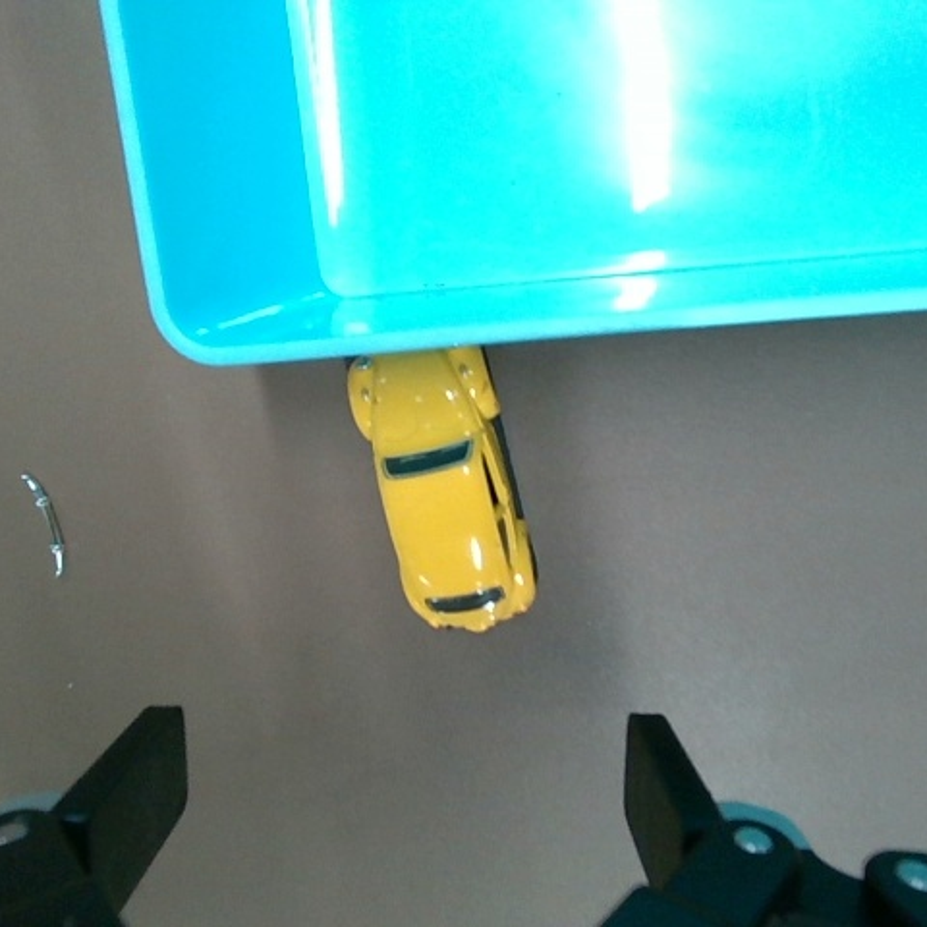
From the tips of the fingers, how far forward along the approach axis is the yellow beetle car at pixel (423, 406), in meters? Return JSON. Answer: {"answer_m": 0.087}
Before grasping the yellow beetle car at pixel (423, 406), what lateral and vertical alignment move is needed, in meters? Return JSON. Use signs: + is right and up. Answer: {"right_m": 0.000, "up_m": 0.076}
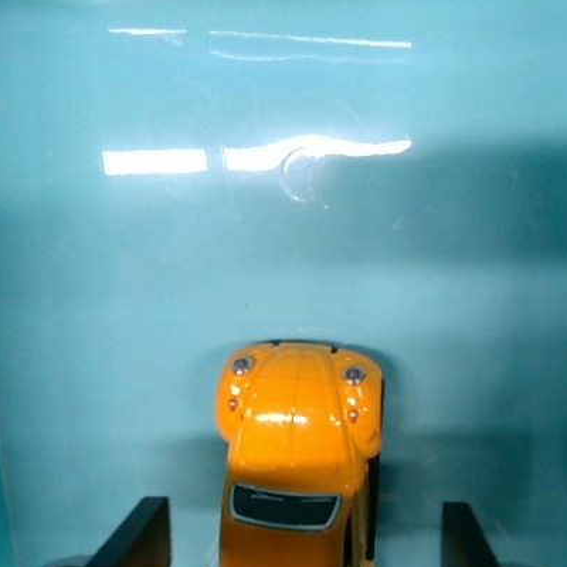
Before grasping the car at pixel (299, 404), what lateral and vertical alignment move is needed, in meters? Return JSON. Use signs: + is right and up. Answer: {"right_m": -0.001, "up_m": 0.043}
